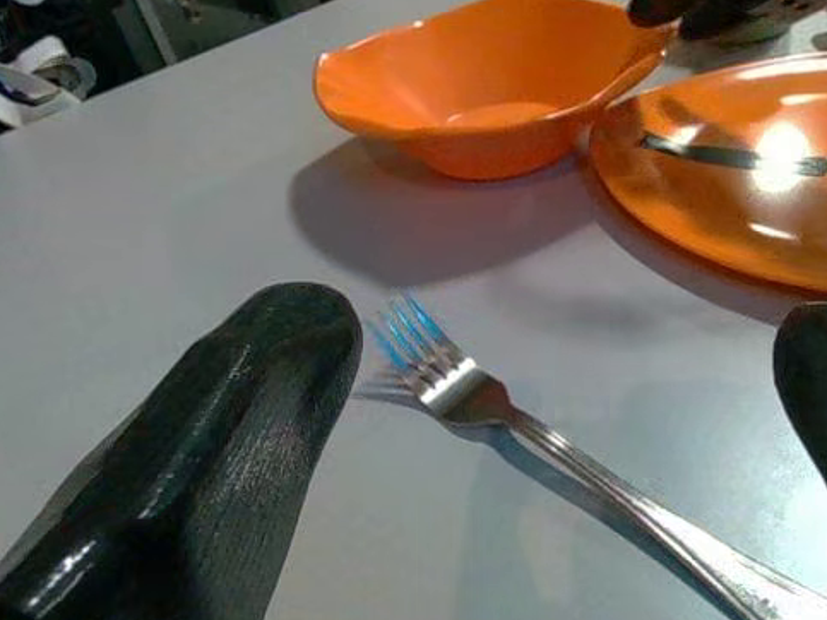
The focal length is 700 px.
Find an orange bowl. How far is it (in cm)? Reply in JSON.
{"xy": [487, 88], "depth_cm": 44.8}
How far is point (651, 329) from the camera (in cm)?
26.7
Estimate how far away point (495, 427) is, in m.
0.241
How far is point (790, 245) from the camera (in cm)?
28.5
